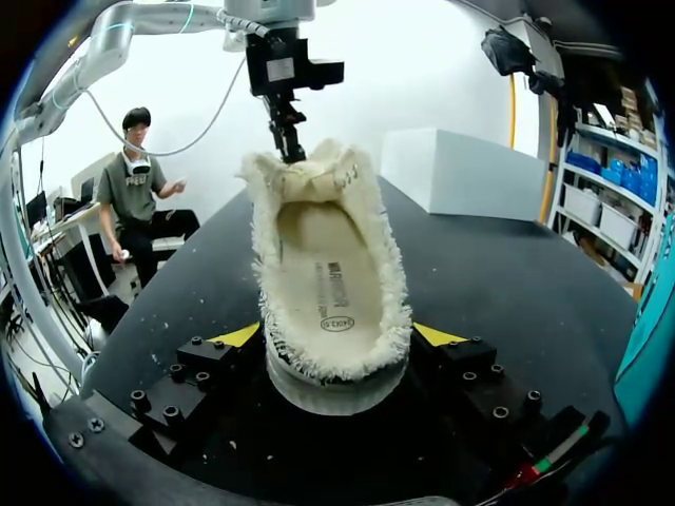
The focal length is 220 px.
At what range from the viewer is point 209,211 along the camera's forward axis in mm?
1488

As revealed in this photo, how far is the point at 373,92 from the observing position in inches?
48.24

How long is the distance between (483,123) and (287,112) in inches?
73.70

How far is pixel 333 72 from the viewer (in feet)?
0.618

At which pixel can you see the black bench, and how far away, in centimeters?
(506, 286), 16.8 centimeters

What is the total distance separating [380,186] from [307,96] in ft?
3.778

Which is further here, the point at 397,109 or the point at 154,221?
the point at 397,109

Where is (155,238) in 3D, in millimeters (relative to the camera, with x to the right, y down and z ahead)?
(-1157, -72, 1059)

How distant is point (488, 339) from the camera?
117 millimetres

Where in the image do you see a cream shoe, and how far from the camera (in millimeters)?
(329,367), 79 millimeters

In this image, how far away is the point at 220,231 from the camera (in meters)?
0.279

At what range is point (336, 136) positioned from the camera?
1369mm

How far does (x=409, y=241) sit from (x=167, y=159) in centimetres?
185.2

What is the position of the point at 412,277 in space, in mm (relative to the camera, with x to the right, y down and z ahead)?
(65, 24, 187)

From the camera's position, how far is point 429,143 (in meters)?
0.312

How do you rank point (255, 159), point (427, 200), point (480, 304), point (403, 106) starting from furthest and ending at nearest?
point (403, 106) → point (427, 200) → point (480, 304) → point (255, 159)

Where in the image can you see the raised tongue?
(301, 174)

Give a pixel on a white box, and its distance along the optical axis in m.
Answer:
[464,170], 0.311 m

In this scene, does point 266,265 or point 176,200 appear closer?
point 266,265

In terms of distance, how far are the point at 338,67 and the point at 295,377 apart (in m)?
0.275

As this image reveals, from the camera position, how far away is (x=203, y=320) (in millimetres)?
132
